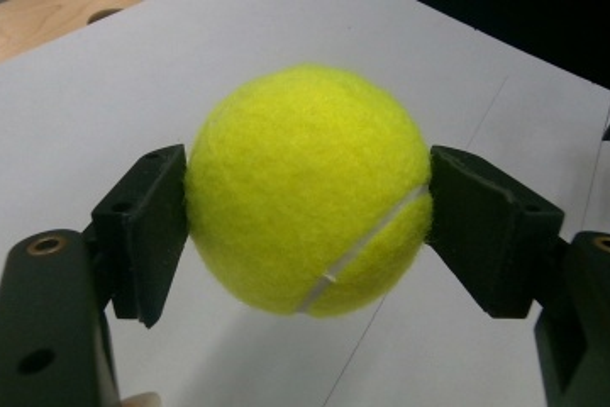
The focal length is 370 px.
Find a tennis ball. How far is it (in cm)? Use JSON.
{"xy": [309, 202], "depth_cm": 8.7}
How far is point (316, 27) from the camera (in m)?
0.347
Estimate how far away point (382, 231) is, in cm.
9.1
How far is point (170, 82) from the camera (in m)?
0.268
